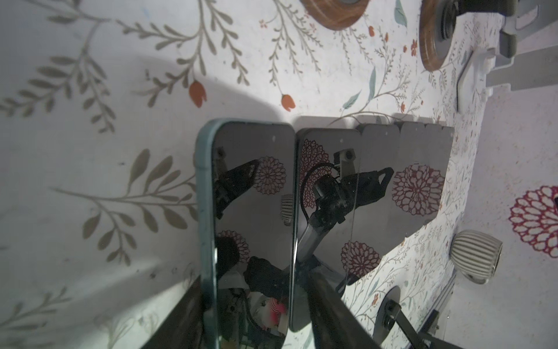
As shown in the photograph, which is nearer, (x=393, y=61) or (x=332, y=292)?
(x=332, y=292)

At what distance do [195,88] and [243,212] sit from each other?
5.9 centimetres

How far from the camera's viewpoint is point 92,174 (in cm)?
7.4

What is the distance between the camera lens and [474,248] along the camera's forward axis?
46.3 cm

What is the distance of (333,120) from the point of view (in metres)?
0.152

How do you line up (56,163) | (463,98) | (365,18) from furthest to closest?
(463,98)
(365,18)
(56,163)

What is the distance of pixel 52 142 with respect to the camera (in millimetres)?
67

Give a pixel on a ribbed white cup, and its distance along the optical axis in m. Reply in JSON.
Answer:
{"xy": [474, 259], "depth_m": 0.459}

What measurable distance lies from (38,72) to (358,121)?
19.2cm

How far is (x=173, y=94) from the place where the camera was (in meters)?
0.086

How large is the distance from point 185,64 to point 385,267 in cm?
31.1

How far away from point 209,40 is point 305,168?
0.083 m

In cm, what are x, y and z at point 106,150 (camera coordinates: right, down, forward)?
(-6.0, -0.8, 7.5)

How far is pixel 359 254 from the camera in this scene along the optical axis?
19.1cm

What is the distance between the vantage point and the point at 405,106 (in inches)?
8.80

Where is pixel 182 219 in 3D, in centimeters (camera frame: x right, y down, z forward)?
(-3.9, 2.1, 9.6)

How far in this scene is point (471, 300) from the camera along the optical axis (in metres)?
0.597

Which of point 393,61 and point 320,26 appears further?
point 393,61
